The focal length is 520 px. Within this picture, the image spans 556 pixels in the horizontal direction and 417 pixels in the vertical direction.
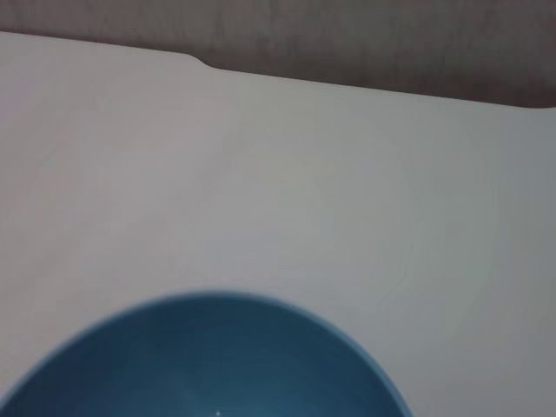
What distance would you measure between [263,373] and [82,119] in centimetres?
34.2

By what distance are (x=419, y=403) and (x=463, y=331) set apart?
0.05 meters

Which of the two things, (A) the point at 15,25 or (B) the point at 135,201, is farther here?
(A) the point at 15,25

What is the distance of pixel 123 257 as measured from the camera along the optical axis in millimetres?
349

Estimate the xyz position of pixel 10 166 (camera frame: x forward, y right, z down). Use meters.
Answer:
(0.444, -0.228, -0.036)

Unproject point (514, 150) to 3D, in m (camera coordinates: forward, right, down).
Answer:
(0.411, 0.179, -0.046)

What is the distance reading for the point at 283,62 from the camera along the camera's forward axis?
56.4 cm

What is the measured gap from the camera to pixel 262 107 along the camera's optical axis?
0.49 metres

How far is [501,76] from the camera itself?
1.565ft

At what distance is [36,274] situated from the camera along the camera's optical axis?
13.47 inches

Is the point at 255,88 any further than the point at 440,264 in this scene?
Yes

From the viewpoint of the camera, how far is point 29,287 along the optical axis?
0.33m

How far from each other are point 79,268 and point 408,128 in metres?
0.28

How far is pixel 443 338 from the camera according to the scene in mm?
284

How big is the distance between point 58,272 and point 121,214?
0.204 ft

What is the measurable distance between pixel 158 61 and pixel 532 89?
1.268 feet

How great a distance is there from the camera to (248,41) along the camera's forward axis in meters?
0.57

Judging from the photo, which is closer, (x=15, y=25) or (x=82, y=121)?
(x=82, y=121)

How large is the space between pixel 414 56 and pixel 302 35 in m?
0.12

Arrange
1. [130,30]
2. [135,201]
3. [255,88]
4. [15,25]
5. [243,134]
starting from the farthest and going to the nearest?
[15,25] → [130,30] → [255,88] → [243,134] → [135,201]

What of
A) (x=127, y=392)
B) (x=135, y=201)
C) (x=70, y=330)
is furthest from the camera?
(x=135, y=201)

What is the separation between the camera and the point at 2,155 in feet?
1.50

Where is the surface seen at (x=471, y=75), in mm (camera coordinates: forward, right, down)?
(488, 172, -124)
